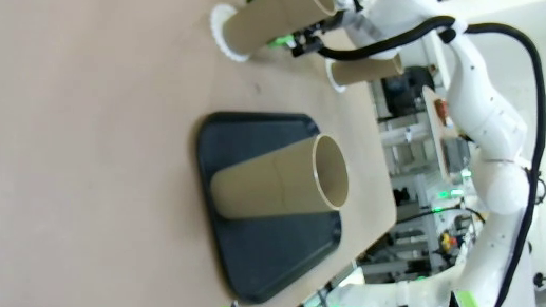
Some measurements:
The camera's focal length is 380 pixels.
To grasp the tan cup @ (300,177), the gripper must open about 7.0 centimetres.
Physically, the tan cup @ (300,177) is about 16.7 centimetres in length.
